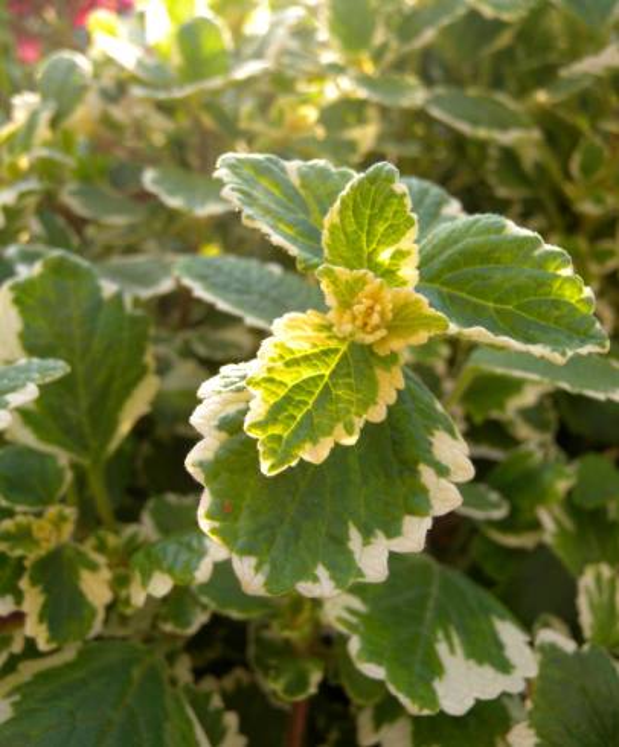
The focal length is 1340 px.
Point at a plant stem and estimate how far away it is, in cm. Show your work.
Location: (101, 494)
Opposite edges: (92, 462), (110, 528)
Size in pixels = √((110 − 92)² + (528 − 462)²) = 68 px
True size ≈ 1.3 cm
Distance from the camera = focal length × true size ÷ size in pixels = 1340 × 1.3 ÷ 68 = 25.6 cm
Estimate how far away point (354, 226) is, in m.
0.206
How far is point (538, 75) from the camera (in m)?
0.356
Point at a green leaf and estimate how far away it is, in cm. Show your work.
Location: (327, 494)
Opposite edges: (202, 503), (470, 476)
Size in pixels = √((470 − 202)² + (503 − 476)²) = 269 px
True size ≈ 4.1 cm
Distance from the camera = focal length × true size ÷ size in pixels = 1340 × 4.1 ÷ 269 = 20.4 cm
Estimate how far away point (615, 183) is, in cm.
33.5
